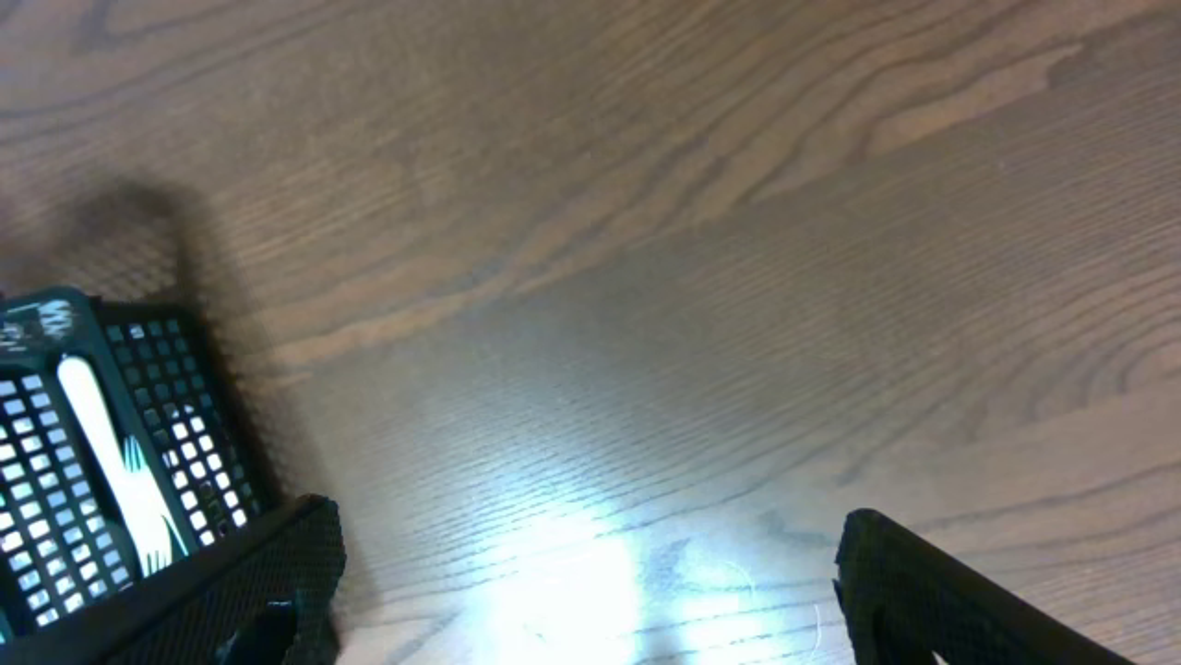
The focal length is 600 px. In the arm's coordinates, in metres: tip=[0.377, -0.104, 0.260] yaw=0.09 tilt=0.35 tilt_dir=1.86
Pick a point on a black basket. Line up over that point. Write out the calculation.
Black basket: at (67, 547)
Spot straight below the gripper: (620, 348)
Gap right in the picture ~ -0.336 m
Gap up in the picture ~ -0.123 m
Picture right, in the arm's axes = (cos(yaw), sin(yaw)) = (cos(0.09), sin(0.09)) = (0.996, 0.090)
Picture up, in the arm's axes = (-sin(yaw), cos(yaw)) = (-0.090, 0.996)
Move = gap right * picture right + gap up * picture up = -0.336 * (0.996, 0.090) + (-0.123) * (-0.090, 0.996) = (-0.324, -0.153) m
Goal = tip + move = (0.377, -0.104) + (-0.324, -0.153) = (0.053, -0.257) m
Length of the move = sqrt((-0.324)**2 + (-0.153)**2) = 0.358 m
Lined up before the move (within 0.02 m)? 0.358 >= 0.02, so no
